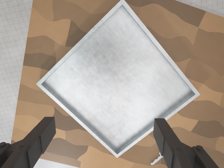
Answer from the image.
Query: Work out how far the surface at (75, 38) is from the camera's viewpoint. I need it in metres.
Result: 0.292 metres
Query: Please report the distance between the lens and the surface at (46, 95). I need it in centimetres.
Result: 32.2 centimetres
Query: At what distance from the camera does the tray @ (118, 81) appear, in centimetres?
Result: 31.3 centimetres
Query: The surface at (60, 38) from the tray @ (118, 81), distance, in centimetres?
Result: 12.9 centimetres
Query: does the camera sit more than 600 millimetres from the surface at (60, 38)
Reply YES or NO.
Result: NO
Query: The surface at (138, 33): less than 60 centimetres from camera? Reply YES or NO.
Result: YES
